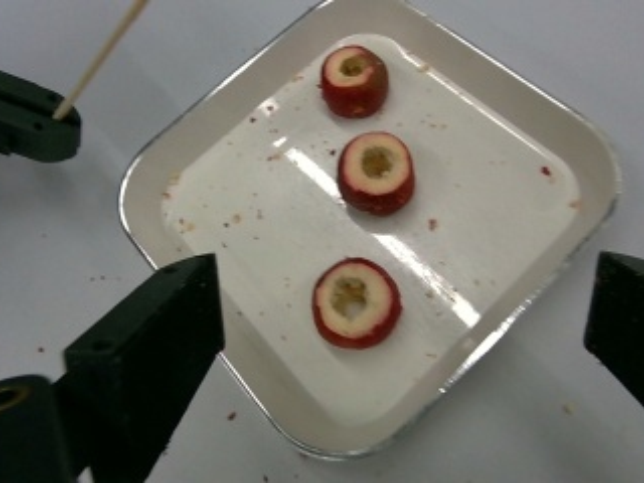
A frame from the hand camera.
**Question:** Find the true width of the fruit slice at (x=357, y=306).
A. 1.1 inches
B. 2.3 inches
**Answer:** A.

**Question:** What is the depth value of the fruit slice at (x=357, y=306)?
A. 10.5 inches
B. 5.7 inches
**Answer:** B.

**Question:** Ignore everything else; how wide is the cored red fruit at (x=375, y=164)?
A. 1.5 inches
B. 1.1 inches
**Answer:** B.

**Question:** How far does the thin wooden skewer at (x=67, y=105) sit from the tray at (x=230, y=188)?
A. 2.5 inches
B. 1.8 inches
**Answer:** A.

